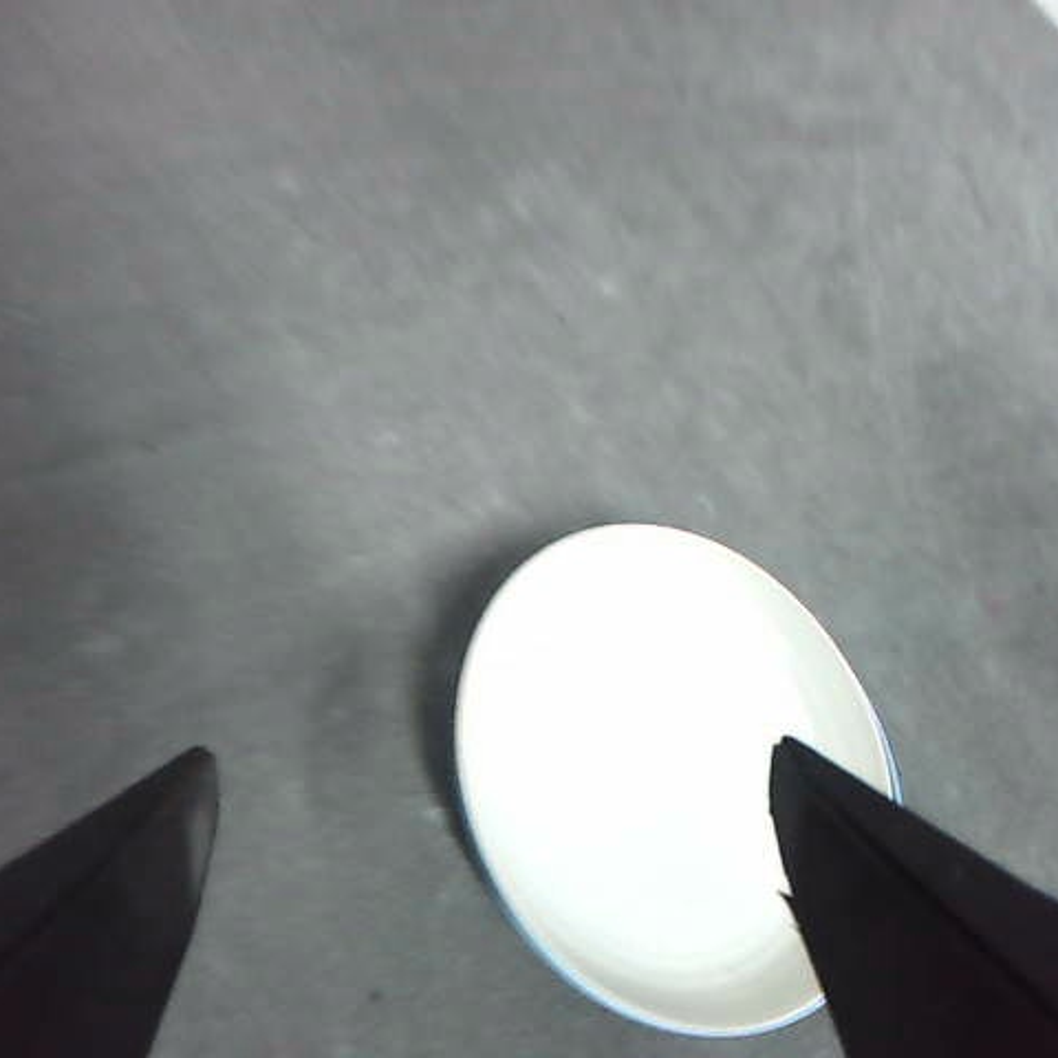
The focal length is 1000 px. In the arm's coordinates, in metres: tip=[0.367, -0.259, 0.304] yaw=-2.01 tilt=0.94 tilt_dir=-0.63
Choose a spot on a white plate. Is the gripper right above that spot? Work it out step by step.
White plate: pixel (668, 772)
Where the gripper would land: (298, 1025)
Offset right in the image ≈ 0.148 m
Offset up in the image ≈ 0.102 m
Image right, in the arm's axes = (cos(yaw), sin(yaw)) = (cos(-2.01), sin(-2.01)) = (-0.425, -0.905)
Image up, in the arm's axes = (-sin(yaw), cos(yaw)) = (0.905, -0.425)
Move = offset right * image right + offset up * image up = 0.148 * (-0.425, -0.905) + 0.102 * (0.905, -0.425) = (0.029, -0.177) m
Goal = tip + move = (0.367, -0.259) + (0.029, -0.177) = (0.396, -0.436) m
Distance to move = sqrt(0.029^2 + (-0.177)^2) = 0.179 m
Lined up (within 0.02 m)? 0.179 >= 0.02, so no
